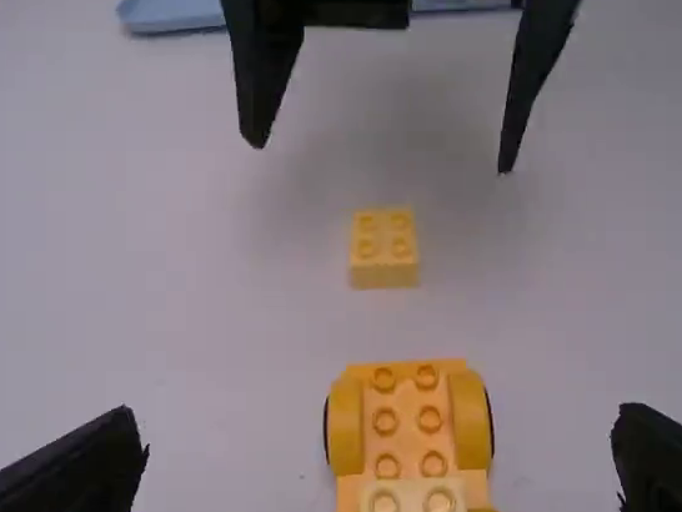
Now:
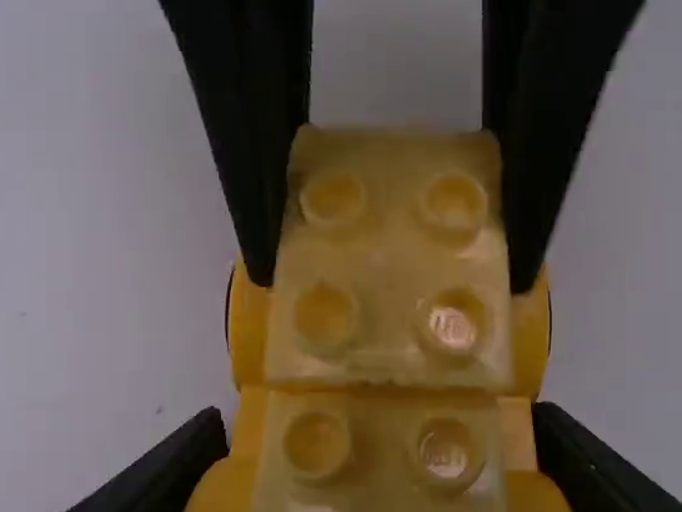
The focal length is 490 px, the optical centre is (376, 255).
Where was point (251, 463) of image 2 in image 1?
on the gripper
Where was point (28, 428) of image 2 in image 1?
[234, 488]
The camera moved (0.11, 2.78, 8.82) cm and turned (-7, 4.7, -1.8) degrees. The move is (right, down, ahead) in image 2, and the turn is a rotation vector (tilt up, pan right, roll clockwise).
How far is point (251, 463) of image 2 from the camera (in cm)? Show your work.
Same point in image 1: it moves with the camera, so can't triangulate
Estimated depth ≈ 6.9 cm
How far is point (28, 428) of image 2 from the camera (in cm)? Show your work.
Same point in image 1: (234, 488)
Lens distortion: small
Corrected for the turn = (234, 488) rotated by (7, -4.7, 1.8) degrees = (191, 419)
Shift in x = 191 − 28 = 163 px
Pixels from centre = 191 − 376 = -185 px
Depth = (focal length × move right − pixels from centre × move ahead) ÷ shift = (490 × 0.11 − (-185) × 8.82) ÷ 163 = (53.9 − (-1631.7)) ÷ 163 = 1685.6 ÷ 163 = 10.3 cm
